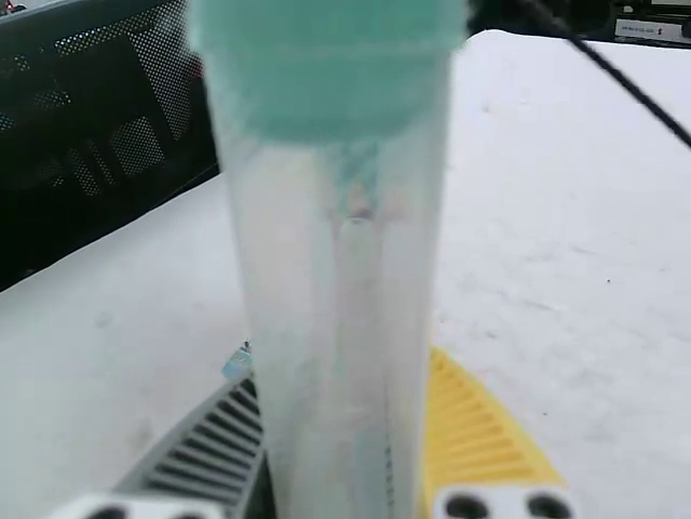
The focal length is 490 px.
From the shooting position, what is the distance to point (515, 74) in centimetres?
51.7

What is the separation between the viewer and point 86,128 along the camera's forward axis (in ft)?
1.777

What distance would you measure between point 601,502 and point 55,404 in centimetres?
29.9

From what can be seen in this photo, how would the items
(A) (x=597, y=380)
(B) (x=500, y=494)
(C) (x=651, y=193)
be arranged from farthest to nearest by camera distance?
(C) (x=651, y=193), (A) (x=597, y=380), (B) (x=500, y=494)

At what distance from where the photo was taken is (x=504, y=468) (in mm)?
85

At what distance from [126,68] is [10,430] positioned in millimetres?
398

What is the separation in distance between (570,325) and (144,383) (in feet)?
0.826

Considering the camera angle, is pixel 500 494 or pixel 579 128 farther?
pixel 579 128

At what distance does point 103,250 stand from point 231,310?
16.6 centimetres

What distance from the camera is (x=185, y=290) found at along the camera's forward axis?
14.15 inches

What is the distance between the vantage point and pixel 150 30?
53.1 cm

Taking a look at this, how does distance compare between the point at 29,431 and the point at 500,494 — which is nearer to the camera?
the point at 500,494

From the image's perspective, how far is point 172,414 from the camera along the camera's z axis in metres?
0.276

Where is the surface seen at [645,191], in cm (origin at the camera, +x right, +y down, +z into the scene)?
(20.9, -4.7, 34.3)

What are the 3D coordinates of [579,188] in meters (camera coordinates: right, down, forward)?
(0.170, -0.051, 0.358)

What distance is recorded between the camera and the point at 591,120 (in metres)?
0.421

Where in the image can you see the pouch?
(336, 270)

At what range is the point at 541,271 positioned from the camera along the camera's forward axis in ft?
1.009
